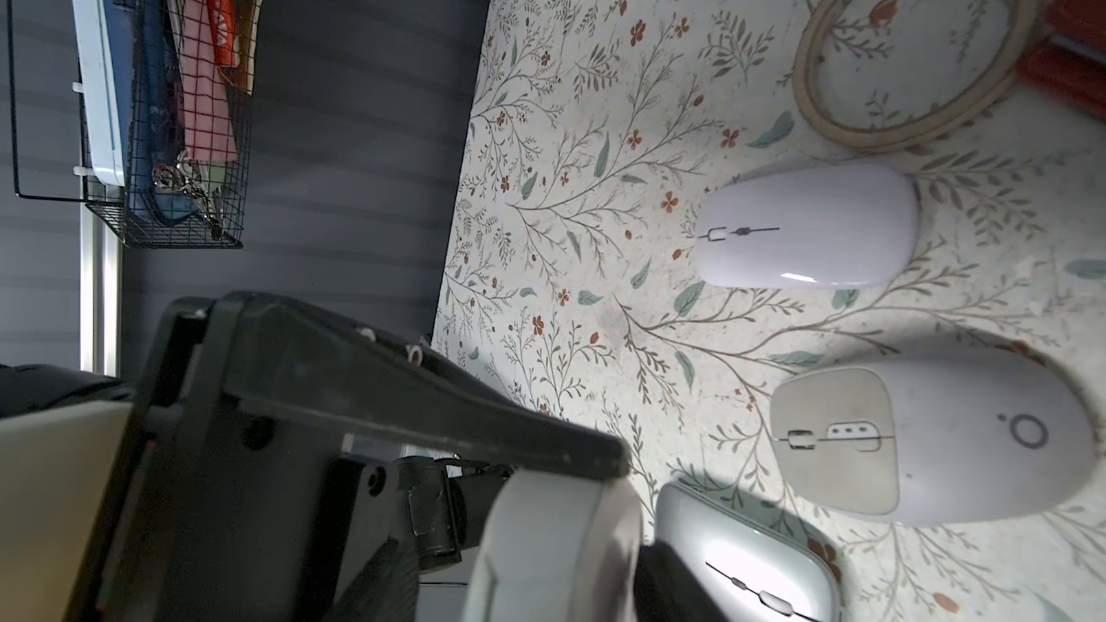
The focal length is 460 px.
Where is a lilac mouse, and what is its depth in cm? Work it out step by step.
Position in the image: (810, 229)
Edge pixels: (805, 166), (805, 288)
Size in pixels = 288 - 166 = 122 px
Actual size ≈ 5.7 cm
Distance from the camera = focal length · actual size / size in pixels = 460 · 5.7 / 122 = 21.5 cm
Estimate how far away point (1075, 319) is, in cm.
17.0
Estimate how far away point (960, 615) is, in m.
0.192
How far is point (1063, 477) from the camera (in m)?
0.160
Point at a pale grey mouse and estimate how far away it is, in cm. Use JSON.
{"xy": [946, 442], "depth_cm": 17.2}
